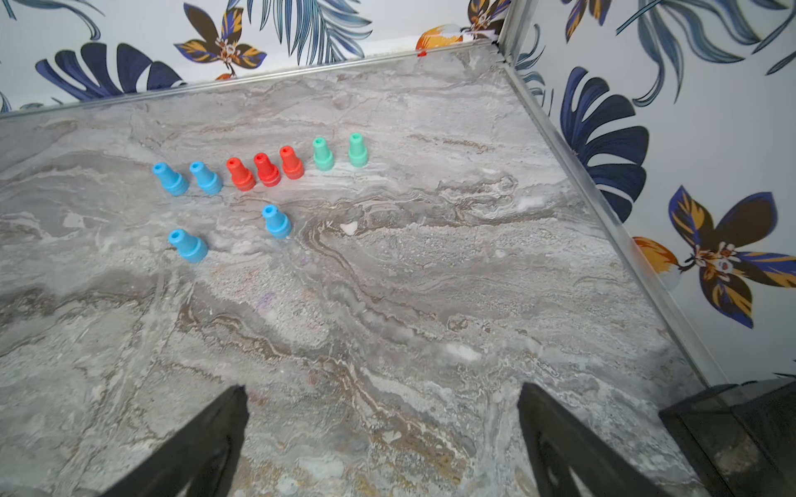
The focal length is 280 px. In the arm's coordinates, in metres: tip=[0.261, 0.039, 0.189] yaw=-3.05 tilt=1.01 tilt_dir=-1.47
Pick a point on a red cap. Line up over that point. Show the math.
Red cap: at (269, 174)
Going straight down, the gripper lands at: (391, 416)
Error right in the picture ≈ -0.156 m
Error up in the picture ≈ 0.250 m
Picture right, in the arm's axes = (cos(yaw), sin(yaw)) = (cos(-3.05), sin(-3.05)) = (-0.996, -0.091)
Picture up, in the arm's axes = (-sin(yaw), cos(yaw)) = (0.091, -0.996)
Move = error right · picture right + error up · picture up = -0.156 · (-0.996, -0.091) + 0.250 · (0.091, -0.996) = (0.178, -0.235) m
Target = tip + move = (0.261, 0.039) + (0.178, -0.235) = (0.439, -0.196) m
Distance to move = √(0.178² + (-0.235)²) = 0.295 m
Lined up before moving (within 0.02 m)? 0.295 ≥ 0.02, so no
